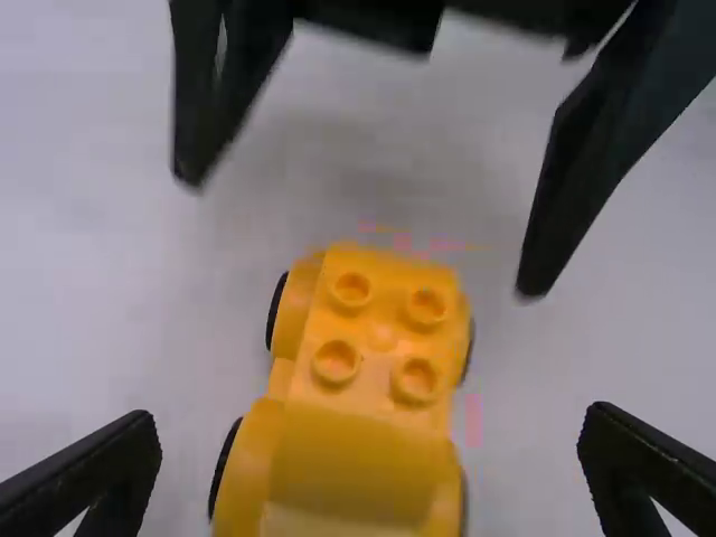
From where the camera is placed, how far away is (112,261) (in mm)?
159

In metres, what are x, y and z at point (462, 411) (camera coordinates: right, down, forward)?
(0.032, 0.046, 0.146)

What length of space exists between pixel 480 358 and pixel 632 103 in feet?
0.310

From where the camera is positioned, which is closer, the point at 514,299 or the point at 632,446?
the point at 632,446

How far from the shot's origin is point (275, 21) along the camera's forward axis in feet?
0.459

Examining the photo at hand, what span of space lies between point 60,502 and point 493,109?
0.247m

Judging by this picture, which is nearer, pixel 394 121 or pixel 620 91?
pixel 620 91

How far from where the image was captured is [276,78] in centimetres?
23.2

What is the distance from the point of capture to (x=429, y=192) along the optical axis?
0.657ft

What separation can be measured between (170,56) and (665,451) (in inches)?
10.39

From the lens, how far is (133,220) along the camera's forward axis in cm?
17.0

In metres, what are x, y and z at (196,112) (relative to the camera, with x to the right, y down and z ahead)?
(-0.043, -0.041, 0.110)

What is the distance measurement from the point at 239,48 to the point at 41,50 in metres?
0.157

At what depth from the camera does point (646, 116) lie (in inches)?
3.76

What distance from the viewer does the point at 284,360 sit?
12.2 cm

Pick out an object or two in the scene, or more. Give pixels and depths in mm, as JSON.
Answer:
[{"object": "car", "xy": [359, 425], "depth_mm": 86}]

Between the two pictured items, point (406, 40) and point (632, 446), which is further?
point (406, 40)

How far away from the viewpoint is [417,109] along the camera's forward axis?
9.18 inches
